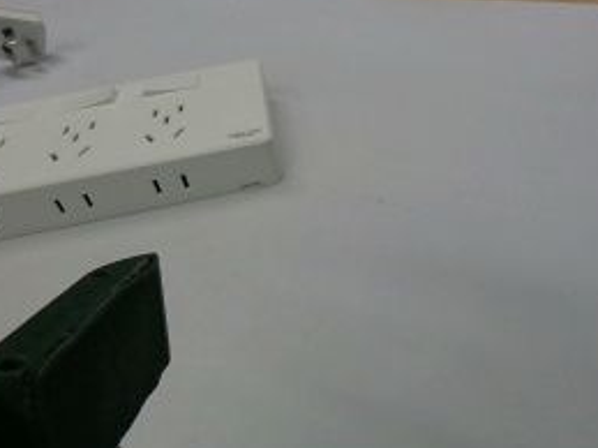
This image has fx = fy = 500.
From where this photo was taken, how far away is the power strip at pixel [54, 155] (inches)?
Roughly 9 inches from the viewpoint.
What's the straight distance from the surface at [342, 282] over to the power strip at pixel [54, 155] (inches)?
It's about 6 inches.
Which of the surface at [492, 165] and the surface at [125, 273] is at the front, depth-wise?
The surface at [125, 273].
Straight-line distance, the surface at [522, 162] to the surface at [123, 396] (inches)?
About 8 inches apart.
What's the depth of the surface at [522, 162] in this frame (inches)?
The camera is 9 inches from the surface at [522, 162].
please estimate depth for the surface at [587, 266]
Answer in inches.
Its depth is about 7 inches.
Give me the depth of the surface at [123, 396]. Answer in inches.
Approximately 3 inches.
